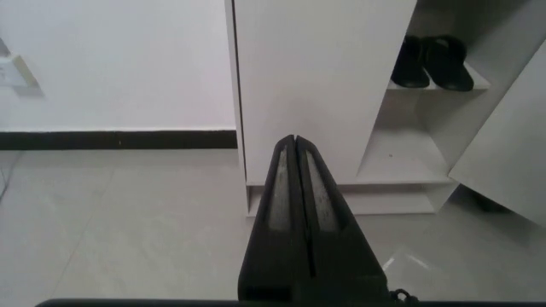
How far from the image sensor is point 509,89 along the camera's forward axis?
0.405 meters

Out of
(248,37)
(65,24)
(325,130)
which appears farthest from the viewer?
(65,24)

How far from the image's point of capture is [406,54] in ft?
1.641

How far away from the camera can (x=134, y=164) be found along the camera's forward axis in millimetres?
700

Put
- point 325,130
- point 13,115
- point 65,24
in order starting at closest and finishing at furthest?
1. point 325,130
2. point 65,24
3. point 13,115

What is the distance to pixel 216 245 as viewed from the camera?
0.572m

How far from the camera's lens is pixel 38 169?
26.95 inches

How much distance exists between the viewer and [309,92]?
394mm

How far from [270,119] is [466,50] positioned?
378 millimetres

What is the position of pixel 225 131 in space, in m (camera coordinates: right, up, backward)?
(-0.114, 0.064, -0.704)

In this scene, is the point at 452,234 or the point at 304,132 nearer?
the point at 304,132

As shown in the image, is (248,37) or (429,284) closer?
(248,37)

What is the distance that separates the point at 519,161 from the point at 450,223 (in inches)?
9.10

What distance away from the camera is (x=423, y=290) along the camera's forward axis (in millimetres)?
531

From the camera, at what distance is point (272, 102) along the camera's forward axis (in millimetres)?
403

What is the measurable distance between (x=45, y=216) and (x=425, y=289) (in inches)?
31.52

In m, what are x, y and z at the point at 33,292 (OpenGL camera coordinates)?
(-0.430, -0.247, -0.505)

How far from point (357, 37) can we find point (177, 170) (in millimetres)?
517

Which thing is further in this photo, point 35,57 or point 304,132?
point 35,57

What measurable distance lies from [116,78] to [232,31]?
40.3cm

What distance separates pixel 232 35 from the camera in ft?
1.094

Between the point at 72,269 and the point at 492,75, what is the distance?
81.8cm

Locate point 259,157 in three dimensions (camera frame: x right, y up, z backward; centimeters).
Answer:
(-1.9, -0.1, -47.6)
